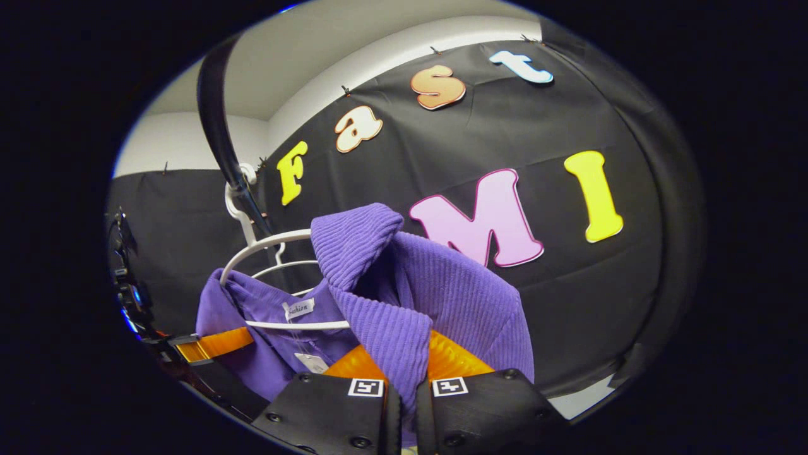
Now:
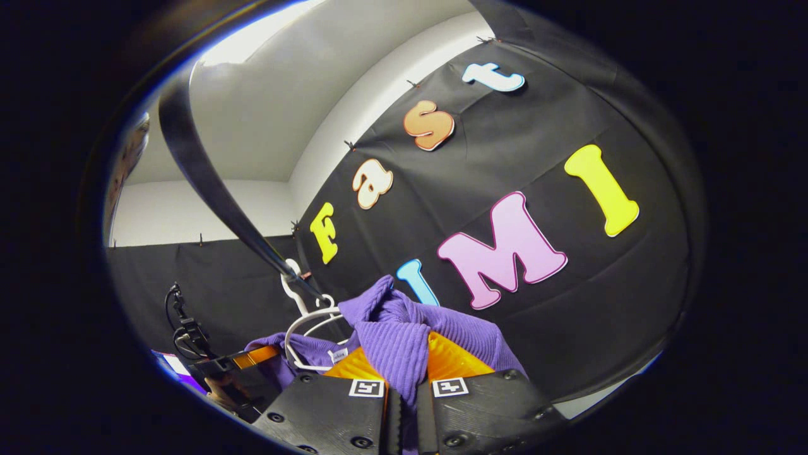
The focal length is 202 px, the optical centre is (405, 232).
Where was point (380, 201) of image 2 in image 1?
[361, 147]
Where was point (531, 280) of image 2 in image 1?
[502, 263]
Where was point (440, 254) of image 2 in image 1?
[413, 213]
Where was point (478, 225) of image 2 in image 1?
[461, 192]
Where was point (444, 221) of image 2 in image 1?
[425, 180]
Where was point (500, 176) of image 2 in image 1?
[496, 151]
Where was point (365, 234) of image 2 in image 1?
[334, 178]
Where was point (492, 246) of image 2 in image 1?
[470, 217]
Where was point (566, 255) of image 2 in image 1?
[543, 246]
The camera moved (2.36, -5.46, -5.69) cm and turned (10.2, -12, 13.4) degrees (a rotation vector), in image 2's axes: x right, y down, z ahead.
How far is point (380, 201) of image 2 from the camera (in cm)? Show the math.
In image 1: (361, 147)
Lens distortion: too large to triangulate
Estimated depth ≈ 82.6 cm
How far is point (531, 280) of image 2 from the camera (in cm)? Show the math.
In image 1: (502, 263)
Lens distortion: too large to triangulate
Estimated depth ≈ 46.0 cm
